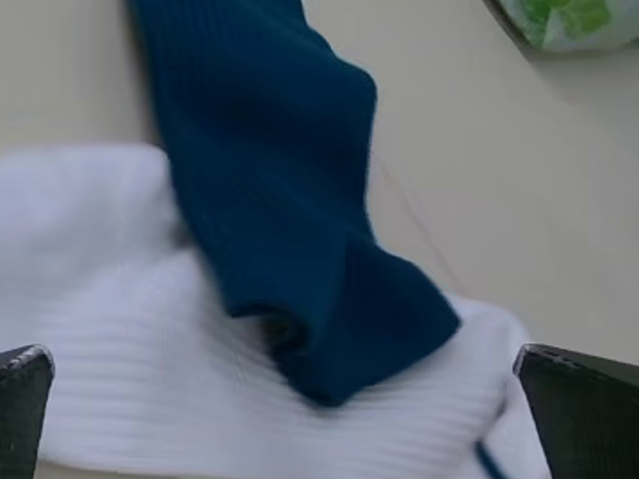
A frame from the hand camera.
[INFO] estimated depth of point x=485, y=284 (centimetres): 27.4
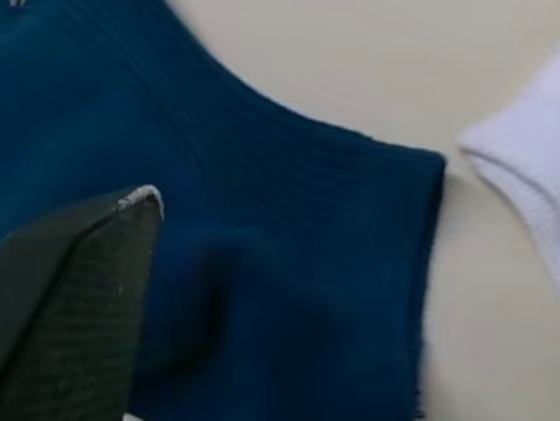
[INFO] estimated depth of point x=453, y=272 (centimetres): 15.5
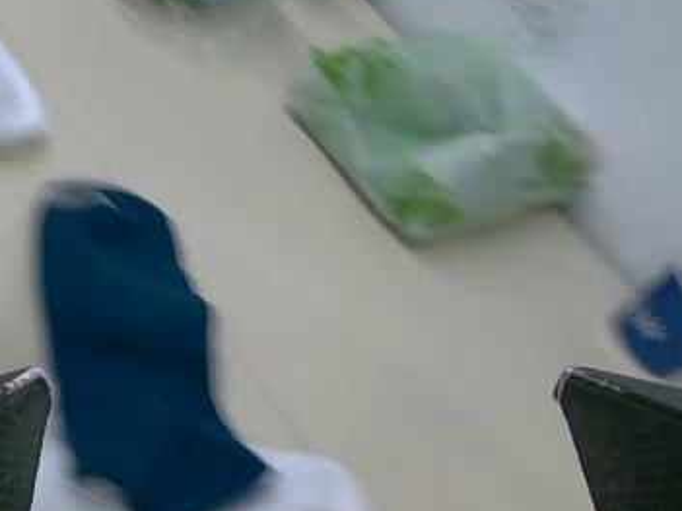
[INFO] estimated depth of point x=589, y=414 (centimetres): 10.1
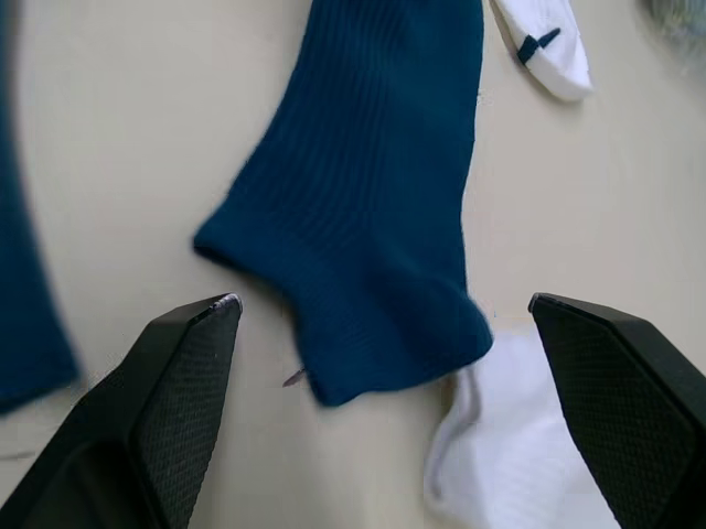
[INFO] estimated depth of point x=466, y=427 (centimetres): 13.8
